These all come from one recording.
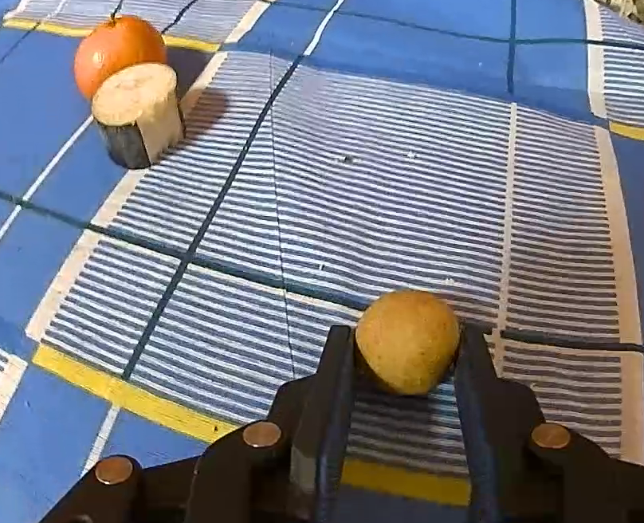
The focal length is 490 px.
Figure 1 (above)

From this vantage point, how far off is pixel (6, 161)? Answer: 17 cm
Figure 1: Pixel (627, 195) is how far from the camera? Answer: 15 cm
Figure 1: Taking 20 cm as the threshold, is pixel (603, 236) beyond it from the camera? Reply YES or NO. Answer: NO
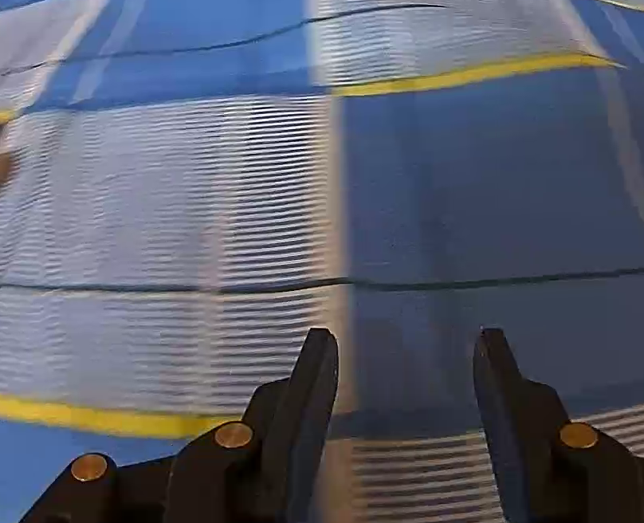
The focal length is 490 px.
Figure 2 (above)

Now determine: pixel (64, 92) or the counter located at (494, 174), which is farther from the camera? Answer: Pixel (64, 92)
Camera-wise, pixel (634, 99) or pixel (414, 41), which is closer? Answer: Pixel (634, 99)
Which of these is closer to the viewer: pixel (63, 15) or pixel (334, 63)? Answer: Pixel (334, 63)
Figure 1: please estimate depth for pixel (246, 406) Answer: 12 cm
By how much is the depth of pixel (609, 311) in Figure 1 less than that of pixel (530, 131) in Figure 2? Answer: 6 cm
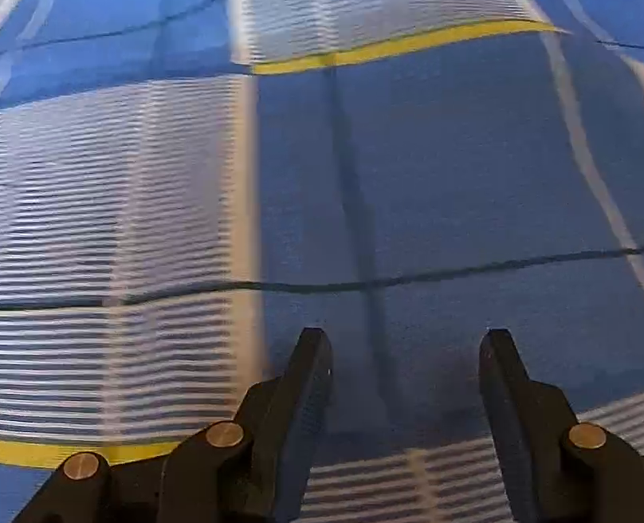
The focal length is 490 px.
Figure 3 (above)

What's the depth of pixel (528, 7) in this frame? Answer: 24 cm
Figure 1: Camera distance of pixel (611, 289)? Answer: 13 cm
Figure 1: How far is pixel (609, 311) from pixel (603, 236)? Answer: 3 cm
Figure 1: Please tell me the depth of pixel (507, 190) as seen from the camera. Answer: 16 cm
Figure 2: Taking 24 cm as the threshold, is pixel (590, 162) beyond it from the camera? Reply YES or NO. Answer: NO
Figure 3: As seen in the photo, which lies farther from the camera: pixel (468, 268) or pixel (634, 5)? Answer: Pixel (634, 5)
